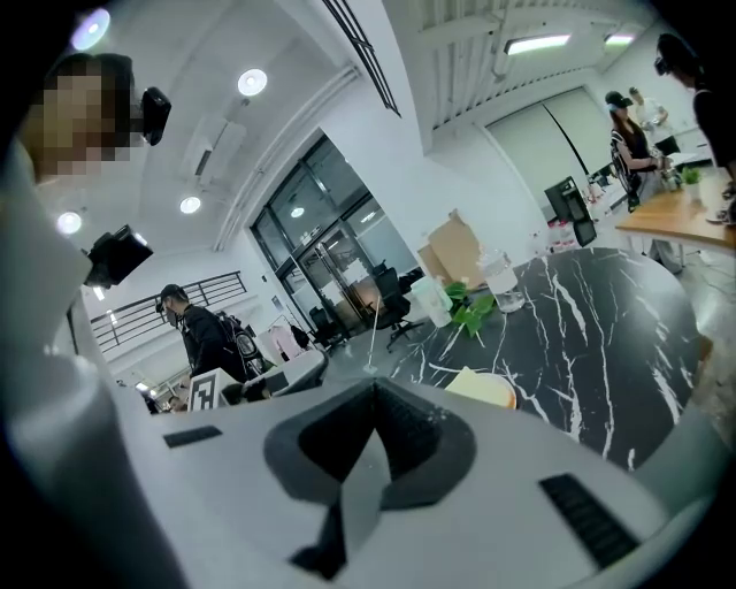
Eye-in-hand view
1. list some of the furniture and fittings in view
tables, office chairs, ceiling lights, railing, glass doors
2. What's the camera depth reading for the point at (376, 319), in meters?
2.51
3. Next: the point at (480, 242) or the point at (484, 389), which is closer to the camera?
point at (484, 389)
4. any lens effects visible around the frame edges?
fisheye distortion, with dark corners
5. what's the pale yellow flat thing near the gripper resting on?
a small round plate or dish
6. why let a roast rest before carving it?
Resting helps the meat hold on to its juices when it's cut.
